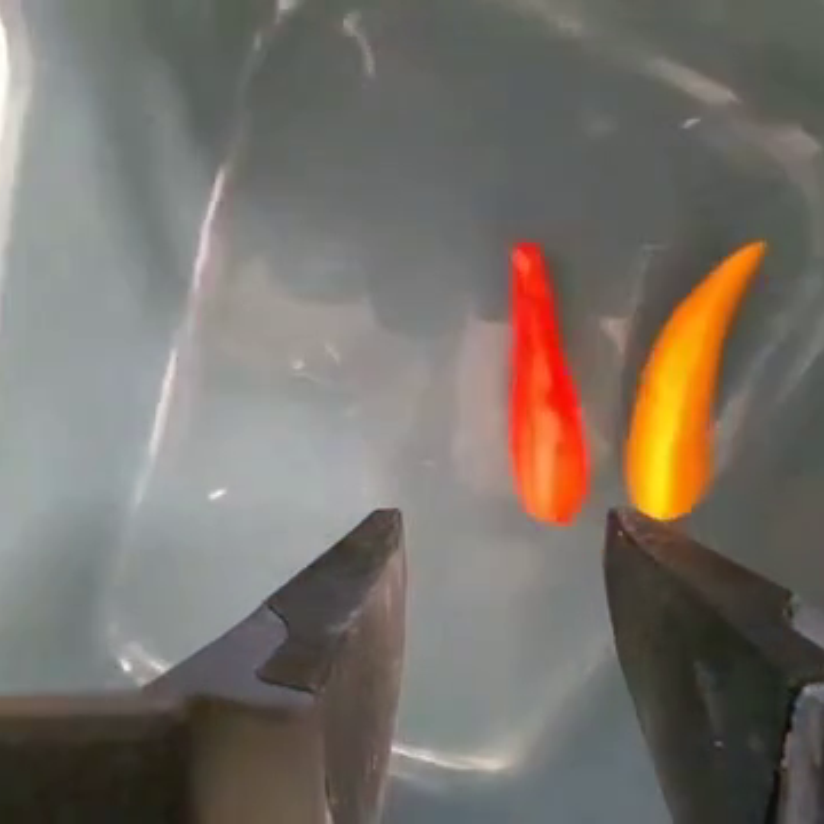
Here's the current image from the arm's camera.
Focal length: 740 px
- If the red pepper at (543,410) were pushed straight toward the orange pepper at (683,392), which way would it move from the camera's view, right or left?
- right
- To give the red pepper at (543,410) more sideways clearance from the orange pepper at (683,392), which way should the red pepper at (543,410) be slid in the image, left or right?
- left
